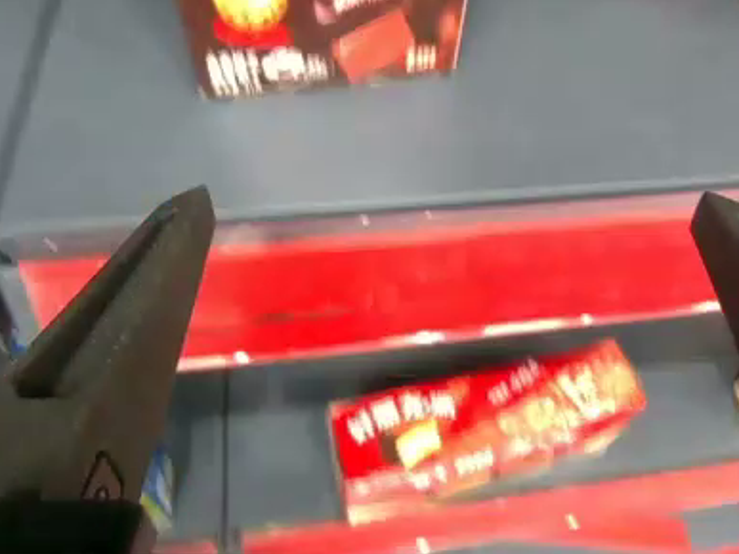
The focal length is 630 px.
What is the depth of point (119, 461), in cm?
8.1
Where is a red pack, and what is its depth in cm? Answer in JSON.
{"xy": [443, 436], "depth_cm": 47.1}
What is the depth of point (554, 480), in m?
0.555
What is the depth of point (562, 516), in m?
0.541
